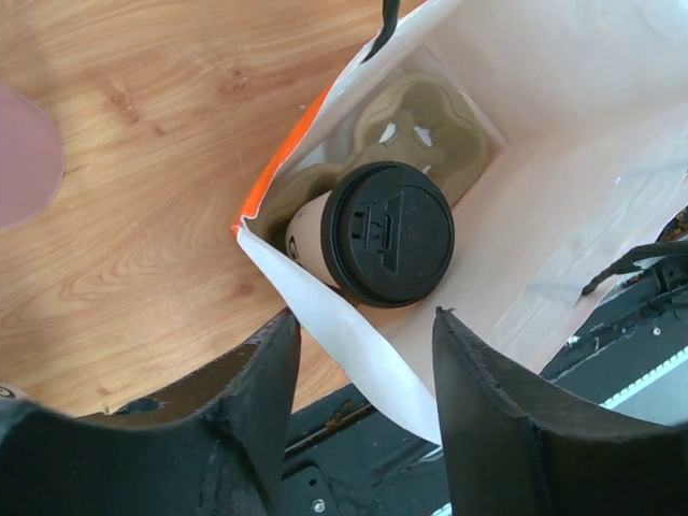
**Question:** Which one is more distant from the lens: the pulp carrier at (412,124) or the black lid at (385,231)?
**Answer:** the pulp carrier

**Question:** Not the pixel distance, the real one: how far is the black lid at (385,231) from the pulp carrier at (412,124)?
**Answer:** ~15.2 cm

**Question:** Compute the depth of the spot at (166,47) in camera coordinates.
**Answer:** ~37.4 cm

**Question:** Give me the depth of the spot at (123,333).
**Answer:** ~37.1 cm

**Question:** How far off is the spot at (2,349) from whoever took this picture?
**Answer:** ~35.3 cm

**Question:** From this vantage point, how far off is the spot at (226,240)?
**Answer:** ~38.7 cm

